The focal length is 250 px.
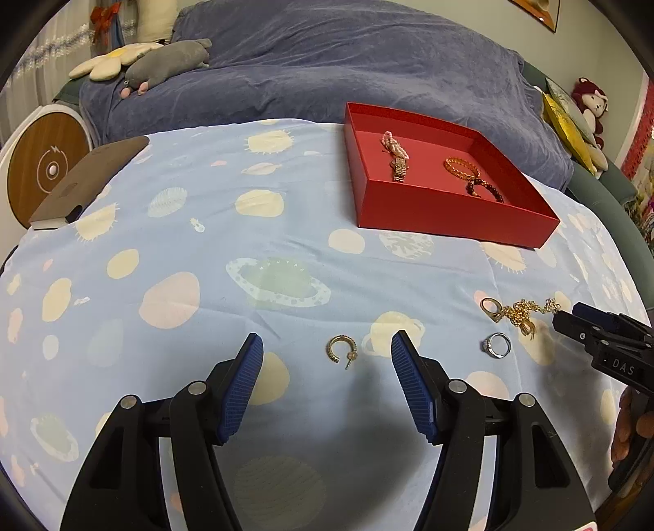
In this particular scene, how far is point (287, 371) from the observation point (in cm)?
13.6

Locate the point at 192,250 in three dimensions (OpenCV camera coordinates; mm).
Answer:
(-108, -19, 179)

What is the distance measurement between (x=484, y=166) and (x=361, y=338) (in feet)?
1.217

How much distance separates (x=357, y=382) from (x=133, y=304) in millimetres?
163

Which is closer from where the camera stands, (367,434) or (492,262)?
(367,434)

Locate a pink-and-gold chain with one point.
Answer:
(395, 157)

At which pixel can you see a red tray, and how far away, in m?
(450, 213), 0.199 m

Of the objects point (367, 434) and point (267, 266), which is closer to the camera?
point (367, 434)

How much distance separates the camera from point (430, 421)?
0.064 meters

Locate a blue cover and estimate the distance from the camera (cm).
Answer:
(327, 70), 72.3 cm

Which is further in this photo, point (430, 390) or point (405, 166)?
point (405, 166)

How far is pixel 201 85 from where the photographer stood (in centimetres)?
59.7

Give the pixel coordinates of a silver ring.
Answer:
(498, 345)

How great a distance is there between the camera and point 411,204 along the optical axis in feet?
0.637

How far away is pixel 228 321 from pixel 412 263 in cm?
14.3

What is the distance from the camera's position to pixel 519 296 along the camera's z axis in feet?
0.623

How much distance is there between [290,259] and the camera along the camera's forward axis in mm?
184

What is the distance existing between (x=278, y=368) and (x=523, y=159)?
1140 millimetres

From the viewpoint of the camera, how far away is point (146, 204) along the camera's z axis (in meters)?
0.209

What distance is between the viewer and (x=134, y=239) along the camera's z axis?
180mm

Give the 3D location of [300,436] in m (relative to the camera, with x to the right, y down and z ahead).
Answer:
(-0.015, 0.085, 0.114)

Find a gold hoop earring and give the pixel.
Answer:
(342, 352)
